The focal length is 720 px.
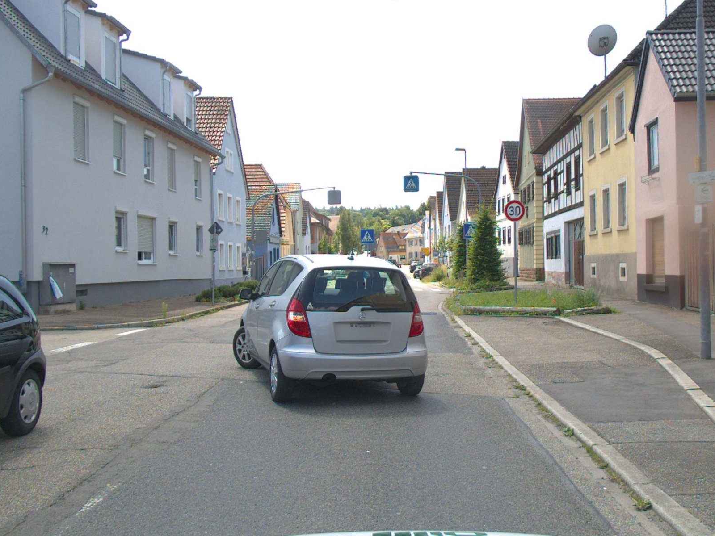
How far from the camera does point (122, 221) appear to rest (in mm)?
25599

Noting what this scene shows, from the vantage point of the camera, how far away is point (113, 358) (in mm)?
11986

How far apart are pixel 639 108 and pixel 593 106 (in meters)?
6.68

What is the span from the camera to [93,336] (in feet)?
52.1

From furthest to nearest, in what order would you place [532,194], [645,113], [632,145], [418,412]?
[532,194] → [632,145] → [645,113] → [418,412]

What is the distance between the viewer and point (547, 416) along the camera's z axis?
23.8 ft

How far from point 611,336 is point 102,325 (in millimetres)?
11823

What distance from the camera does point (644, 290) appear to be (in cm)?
2135

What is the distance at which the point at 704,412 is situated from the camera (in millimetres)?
6899

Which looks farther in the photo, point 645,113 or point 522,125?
point 522,125

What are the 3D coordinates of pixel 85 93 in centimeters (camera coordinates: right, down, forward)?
(-842, -516, 2275)

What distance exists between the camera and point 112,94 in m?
24.0

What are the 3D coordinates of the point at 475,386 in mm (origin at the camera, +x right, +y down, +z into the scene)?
(1501, 1428, 9106)

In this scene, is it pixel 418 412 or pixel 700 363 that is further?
pixel 700 363

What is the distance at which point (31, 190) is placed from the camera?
1993cm

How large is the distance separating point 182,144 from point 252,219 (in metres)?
12.6

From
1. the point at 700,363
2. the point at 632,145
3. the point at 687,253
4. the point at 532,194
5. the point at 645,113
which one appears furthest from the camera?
the point at 532,194

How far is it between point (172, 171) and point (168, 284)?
4.62 m

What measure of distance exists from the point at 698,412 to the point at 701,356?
11.6 feet

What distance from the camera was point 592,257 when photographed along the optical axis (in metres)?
28.5

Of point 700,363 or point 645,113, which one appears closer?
point 700,363

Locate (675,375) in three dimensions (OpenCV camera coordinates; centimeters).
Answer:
(400, 130, 893)

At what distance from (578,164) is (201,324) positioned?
63.9 ft
